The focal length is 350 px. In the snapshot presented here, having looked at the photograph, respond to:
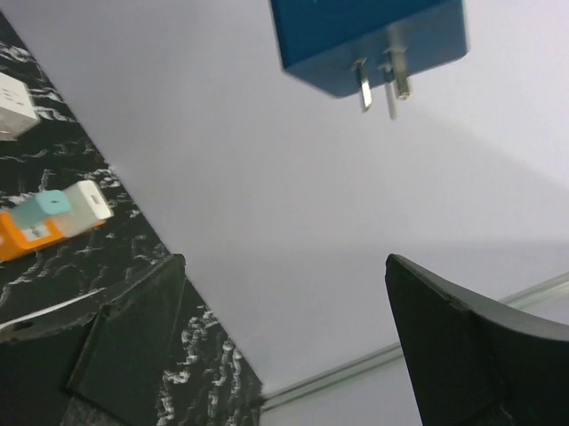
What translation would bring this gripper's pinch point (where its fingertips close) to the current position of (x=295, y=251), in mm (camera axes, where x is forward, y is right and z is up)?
(581, 17, -54)

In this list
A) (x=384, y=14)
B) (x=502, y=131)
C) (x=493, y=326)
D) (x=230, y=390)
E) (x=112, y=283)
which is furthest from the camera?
(x=230, y=390)

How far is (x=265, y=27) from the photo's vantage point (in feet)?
1.927

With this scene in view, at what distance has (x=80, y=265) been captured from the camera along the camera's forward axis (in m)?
0.488

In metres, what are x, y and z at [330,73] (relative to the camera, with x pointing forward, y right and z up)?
(0.133, 0.016, 0.055)

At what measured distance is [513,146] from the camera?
0.638 meters

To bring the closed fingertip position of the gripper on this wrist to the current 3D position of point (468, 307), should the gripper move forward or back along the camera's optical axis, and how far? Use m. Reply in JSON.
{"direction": "back", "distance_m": 0.064}

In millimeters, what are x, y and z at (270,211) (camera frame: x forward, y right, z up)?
(701, -35, 10)

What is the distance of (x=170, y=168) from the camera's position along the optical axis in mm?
675

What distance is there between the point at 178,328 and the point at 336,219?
36.5cm

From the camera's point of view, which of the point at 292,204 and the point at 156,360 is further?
the point at 292,204

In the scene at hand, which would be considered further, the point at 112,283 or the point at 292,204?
the point at 292,204

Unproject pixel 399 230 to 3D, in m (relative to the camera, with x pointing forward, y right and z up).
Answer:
(0.707, 0.227, -0.028)

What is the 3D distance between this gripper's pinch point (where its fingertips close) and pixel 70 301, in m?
0.409

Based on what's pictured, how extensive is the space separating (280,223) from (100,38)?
46.3 centimetres

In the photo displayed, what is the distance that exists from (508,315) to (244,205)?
2.083ft

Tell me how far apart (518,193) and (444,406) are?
28.03 inches

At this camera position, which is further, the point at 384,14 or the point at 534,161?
the point at 534,161

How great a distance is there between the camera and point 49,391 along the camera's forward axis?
66 millimetres

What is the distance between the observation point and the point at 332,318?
30.81 inches

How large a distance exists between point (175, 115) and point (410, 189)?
0.467 metres

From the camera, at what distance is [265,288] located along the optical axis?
0.762 metres

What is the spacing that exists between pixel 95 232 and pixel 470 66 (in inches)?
26.96

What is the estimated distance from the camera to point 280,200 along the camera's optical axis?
693mm

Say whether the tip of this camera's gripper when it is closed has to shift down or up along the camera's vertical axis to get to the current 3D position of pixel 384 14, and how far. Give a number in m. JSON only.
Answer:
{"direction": "up", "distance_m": 0.081}

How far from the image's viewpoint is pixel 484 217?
0.691m

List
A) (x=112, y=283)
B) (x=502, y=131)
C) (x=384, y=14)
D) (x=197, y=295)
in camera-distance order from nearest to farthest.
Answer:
(x=384, y=14) → (x=112, y=283) → (x=502, y=131) → (x=197, y=295)
